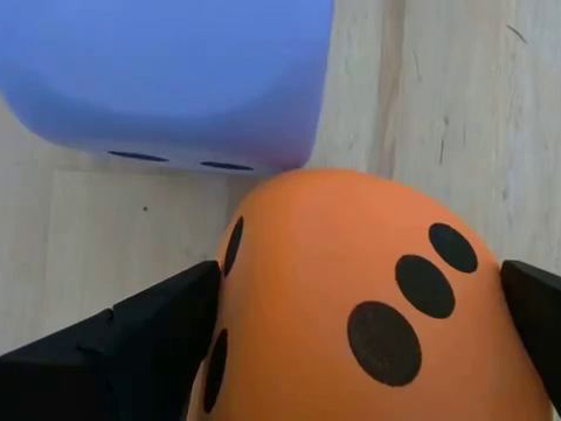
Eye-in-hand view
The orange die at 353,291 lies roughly 30 millimeters from the fingertips.
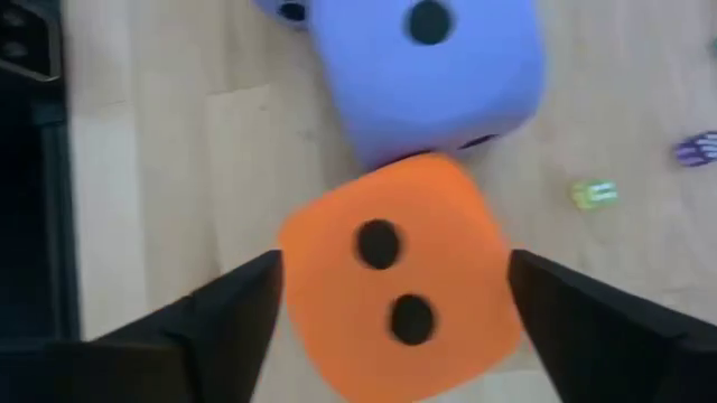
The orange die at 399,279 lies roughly 16 millimeters from the fingertips.
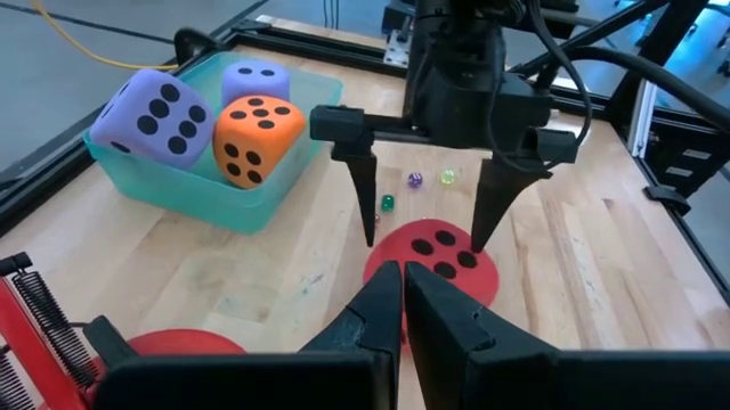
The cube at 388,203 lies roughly 312 millimeters from the fingertips.
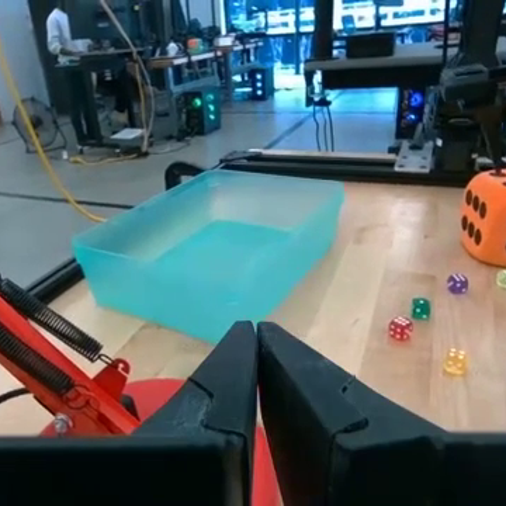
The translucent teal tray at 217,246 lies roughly 432 millimeters from the fingertips.
